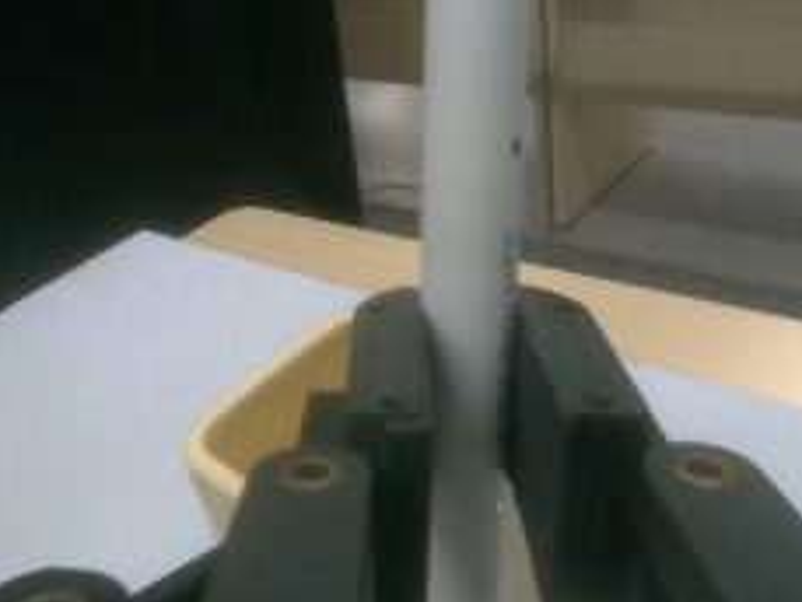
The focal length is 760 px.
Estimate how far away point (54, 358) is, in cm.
45.8
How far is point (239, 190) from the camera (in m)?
1.274
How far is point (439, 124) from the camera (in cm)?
8.9
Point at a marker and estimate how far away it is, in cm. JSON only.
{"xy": [474, 145], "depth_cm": 8.8}
